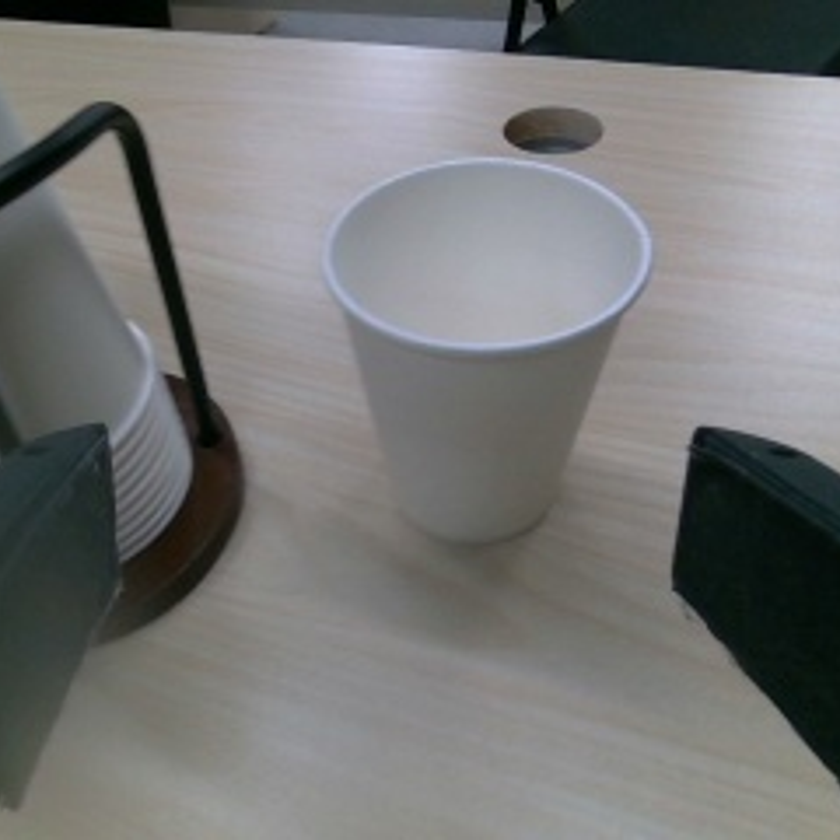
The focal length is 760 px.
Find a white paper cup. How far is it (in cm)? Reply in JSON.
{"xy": [491, 253], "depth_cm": 21.4}
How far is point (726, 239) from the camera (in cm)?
31.0
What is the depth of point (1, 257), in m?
0.16
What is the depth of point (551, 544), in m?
0.22
